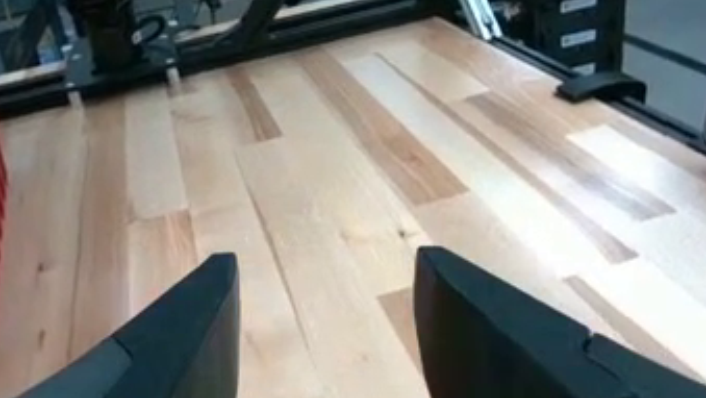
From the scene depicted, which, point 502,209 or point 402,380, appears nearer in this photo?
point 402,380

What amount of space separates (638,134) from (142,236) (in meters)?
0.347

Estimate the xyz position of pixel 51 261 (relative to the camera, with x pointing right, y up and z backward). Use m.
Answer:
(-0.202, -0.042, -0.433)

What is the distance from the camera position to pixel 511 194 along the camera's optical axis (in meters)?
0.440

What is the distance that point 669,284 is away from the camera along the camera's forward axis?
0.352 metres

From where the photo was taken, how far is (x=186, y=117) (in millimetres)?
624

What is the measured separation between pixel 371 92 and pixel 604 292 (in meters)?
0.318

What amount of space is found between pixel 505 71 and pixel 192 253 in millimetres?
342

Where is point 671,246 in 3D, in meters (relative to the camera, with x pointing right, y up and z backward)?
(0.165, -0.025, -0.376)

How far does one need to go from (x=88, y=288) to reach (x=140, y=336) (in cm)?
35.7

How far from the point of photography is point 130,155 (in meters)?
0.567

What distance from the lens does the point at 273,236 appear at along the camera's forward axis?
429 millimetres

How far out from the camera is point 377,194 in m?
0.459

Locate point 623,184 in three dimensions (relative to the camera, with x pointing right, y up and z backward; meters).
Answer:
(0.165, 0.010, -0.437)

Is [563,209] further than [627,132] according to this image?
No

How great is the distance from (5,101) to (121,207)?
0.309 m

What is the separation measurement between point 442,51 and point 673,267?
385mm

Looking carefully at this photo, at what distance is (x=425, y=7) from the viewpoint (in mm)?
790

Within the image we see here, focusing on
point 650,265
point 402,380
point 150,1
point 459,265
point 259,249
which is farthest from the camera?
point 150,1

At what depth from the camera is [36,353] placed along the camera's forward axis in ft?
1.162

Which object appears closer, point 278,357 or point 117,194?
point 278,357

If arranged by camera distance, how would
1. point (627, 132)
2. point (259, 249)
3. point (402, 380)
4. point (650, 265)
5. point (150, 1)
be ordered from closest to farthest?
point (402, 380) < point (650, 265) < point (259, 249) < point (627, 132) < point (150, 1)

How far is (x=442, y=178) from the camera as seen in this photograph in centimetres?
46.8
